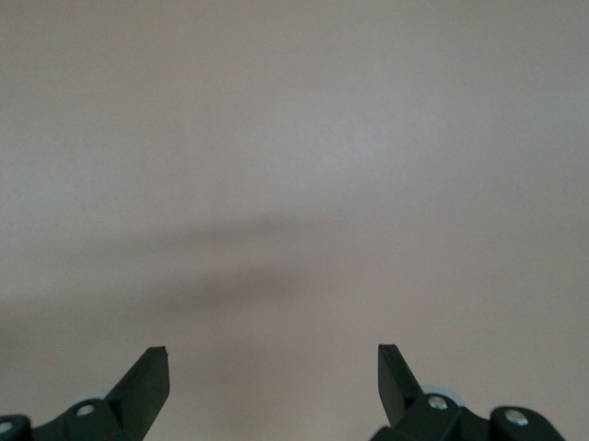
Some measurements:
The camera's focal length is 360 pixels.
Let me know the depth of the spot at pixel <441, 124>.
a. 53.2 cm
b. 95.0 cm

a

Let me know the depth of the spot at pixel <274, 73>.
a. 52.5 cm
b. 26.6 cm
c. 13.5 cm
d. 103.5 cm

a

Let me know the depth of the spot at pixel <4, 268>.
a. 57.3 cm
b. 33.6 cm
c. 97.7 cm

a

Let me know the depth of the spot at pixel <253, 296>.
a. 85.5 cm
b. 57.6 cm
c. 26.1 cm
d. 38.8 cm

b

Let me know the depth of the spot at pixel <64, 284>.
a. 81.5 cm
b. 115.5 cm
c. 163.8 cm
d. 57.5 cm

d

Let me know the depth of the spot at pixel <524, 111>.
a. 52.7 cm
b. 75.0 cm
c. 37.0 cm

a

